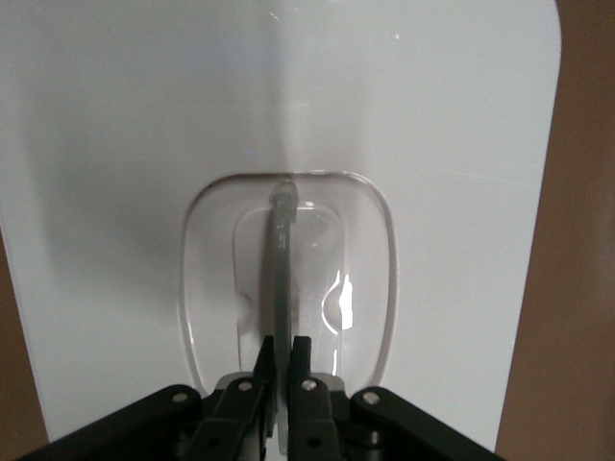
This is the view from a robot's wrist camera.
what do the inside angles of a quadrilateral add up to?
360 degrees

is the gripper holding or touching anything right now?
its fingers are on either side of a thin grey bar, and look to be gripping it or about to.

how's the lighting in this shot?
a bit dim, with soft shadows and some shiny glare

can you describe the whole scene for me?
a big, glossy white panel with rounded corners fills most of the view, with a brown surface showing on either side. there's a rounded, shallow recess in the panel with a thin grey bar over it. a black two-fingered gripper reaches in from the bottom.

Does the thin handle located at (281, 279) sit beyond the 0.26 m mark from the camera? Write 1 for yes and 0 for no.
0

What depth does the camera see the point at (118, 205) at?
0.202 m

